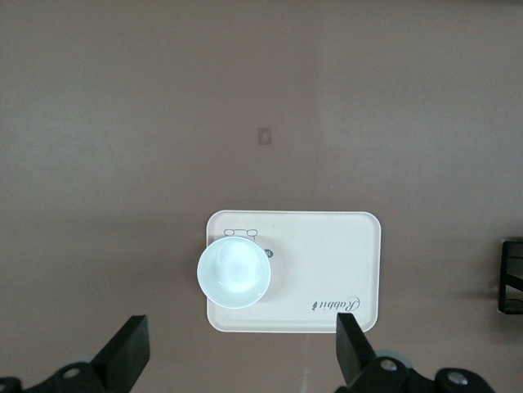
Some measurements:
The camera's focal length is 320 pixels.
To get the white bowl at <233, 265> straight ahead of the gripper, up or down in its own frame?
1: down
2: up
1
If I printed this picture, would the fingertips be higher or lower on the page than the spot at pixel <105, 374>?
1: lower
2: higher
2
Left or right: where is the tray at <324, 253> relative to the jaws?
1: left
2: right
2
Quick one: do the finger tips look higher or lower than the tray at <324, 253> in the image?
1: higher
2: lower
2
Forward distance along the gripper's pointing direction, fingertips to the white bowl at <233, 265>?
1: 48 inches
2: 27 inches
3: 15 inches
3
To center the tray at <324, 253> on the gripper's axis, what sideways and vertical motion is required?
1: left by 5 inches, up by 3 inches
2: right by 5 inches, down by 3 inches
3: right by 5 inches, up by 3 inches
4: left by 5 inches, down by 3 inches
2
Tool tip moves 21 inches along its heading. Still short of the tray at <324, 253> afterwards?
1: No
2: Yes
1
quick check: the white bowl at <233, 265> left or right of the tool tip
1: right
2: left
2
